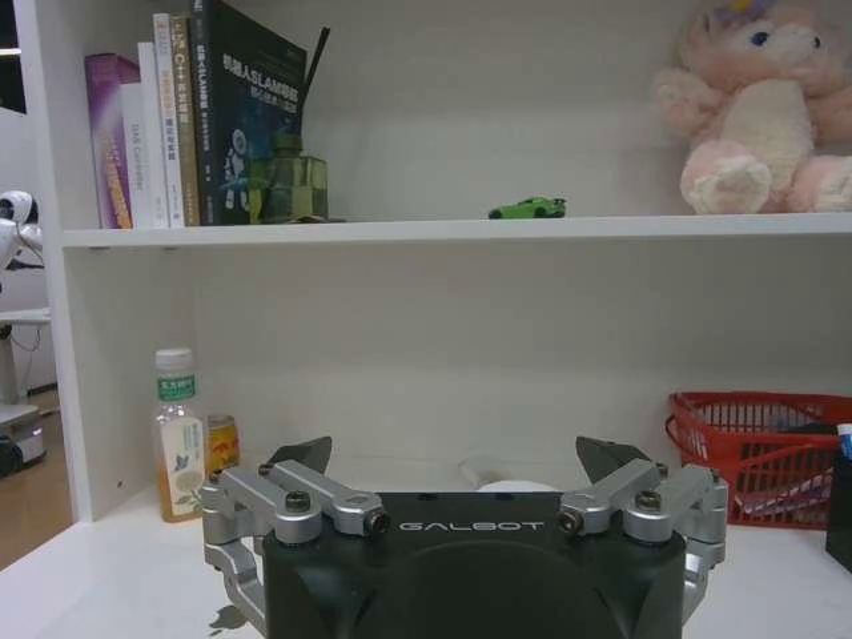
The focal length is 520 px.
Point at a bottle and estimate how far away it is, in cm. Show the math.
Position in the image: (179, 429)
Edge pixels: (174, 349), (183, 520)
Span in the image = √((183 − 174)² + (520 − 349)²) = 171 px
Physical span ≈ 20.4 cm
Distance from the camera = focal length × physical span / span in the image = 520 × 20.4 / 171 = 62.0 cm
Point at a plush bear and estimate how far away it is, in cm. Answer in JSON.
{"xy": [762, 93], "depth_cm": 57.3}
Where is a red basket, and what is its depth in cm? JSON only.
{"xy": [776, 471], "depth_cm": 56.8}
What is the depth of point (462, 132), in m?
0.733
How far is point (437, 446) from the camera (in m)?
0.801
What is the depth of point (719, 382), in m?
0.732
